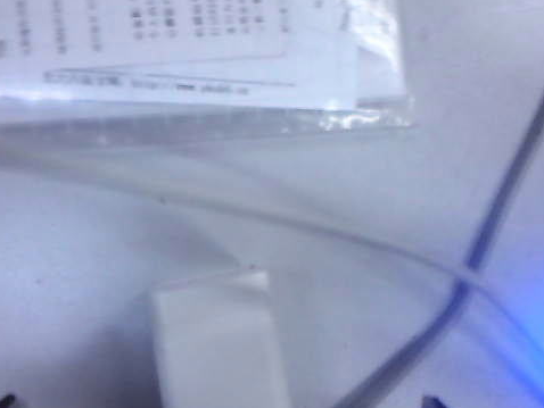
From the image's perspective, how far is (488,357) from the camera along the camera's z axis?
0.623 feet

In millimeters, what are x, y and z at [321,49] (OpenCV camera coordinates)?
(17, -54, 179)

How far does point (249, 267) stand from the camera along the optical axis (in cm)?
17.6

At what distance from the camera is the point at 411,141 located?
191mm

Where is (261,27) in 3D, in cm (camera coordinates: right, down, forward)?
(-0.4, -6.0, 17.4)

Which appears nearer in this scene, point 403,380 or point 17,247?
point 17,247

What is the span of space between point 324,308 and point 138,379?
66 mm

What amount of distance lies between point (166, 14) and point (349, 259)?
4.07 inches

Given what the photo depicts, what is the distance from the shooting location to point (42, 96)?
0.160 meters

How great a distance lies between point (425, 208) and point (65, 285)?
0.127m

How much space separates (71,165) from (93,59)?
3.4cm

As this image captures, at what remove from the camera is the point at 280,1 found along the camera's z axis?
17.5cm

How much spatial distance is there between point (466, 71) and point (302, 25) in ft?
0.223

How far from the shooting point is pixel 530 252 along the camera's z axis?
197 mm

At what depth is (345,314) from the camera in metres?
0.181

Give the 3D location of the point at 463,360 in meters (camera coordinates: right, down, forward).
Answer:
(0.069, 0.057, 0.188)

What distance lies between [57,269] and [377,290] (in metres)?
0.108

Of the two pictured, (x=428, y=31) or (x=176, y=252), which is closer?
(x=176, y=252)

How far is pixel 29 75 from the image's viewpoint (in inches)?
6.26

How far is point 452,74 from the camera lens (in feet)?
0.645

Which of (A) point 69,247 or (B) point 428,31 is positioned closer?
(A) point 69,247
